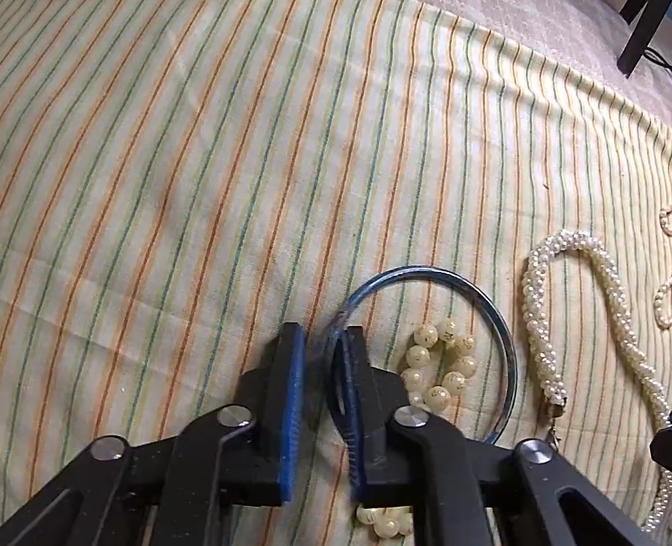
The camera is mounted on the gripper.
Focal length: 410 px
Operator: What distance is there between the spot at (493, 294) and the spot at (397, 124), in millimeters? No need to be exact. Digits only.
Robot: 73
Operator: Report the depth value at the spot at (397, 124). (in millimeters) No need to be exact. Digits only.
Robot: 147
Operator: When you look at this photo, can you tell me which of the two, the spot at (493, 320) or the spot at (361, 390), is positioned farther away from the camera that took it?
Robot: spot at (493, 320)
